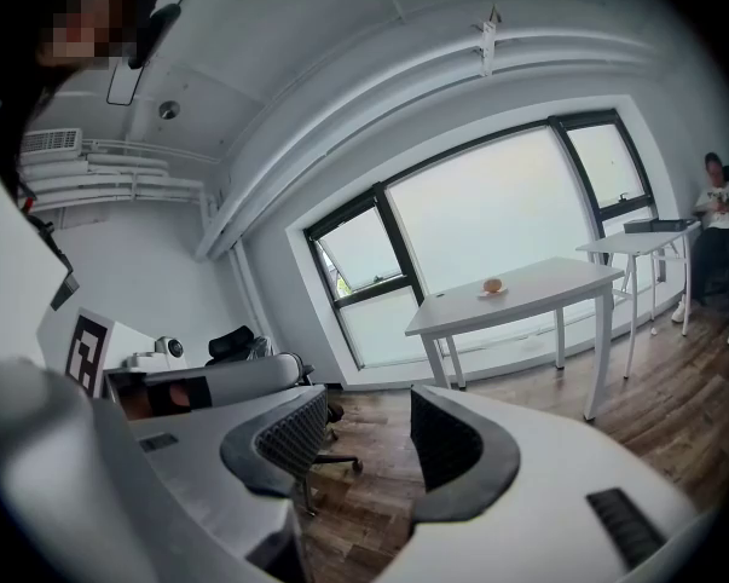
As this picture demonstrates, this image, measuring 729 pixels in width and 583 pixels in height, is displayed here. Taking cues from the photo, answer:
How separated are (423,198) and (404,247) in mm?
445

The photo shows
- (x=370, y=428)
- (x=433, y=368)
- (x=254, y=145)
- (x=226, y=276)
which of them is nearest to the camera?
(x=433, y=368)

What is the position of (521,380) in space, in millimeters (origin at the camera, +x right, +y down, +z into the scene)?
(1085, 611, 948)

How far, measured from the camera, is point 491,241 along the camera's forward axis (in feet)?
4.08

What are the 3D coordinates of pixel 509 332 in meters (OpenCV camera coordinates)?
(1.265, 0.350, 1.324)

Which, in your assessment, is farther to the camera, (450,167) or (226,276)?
(226,276)

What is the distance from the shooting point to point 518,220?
111.3cm

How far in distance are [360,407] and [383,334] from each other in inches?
28.94

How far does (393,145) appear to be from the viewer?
3.550ft

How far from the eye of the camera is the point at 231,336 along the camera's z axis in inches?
47.82

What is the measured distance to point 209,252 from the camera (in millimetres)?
1806

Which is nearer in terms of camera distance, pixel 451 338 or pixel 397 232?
pixel 451 338

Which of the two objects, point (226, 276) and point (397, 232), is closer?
point (397, 232)

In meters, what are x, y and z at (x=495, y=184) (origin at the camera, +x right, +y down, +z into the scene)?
(1.013, -0.838, 1.124)

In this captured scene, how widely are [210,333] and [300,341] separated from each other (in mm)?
1038

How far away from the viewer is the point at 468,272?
1377 millimetres

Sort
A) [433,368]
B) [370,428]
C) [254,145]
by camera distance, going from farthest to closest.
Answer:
[254,145] > [370,428] > [433,368]

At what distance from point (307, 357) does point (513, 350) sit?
2.00 m

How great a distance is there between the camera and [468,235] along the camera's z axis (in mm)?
1312

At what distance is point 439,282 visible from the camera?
149.9 centimetres

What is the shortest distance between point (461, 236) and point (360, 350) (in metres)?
1.54

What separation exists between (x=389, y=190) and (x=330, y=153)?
592 millimetres

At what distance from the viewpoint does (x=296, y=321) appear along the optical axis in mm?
1864
